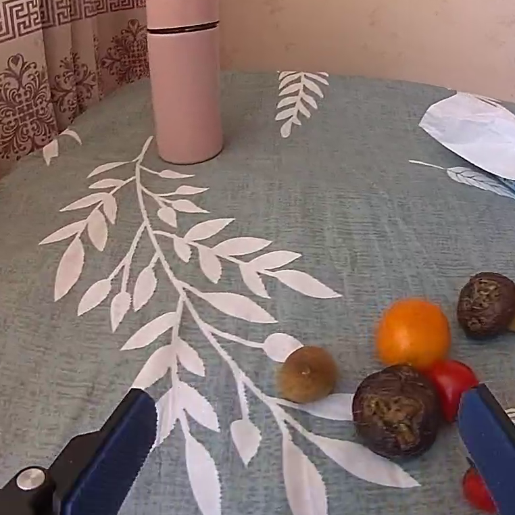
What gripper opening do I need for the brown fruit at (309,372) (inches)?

1.1

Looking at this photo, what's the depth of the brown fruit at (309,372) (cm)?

18.4

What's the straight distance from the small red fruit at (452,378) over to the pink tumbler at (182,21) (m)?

0.322

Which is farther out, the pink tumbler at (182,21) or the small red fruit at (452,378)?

pink tumbler

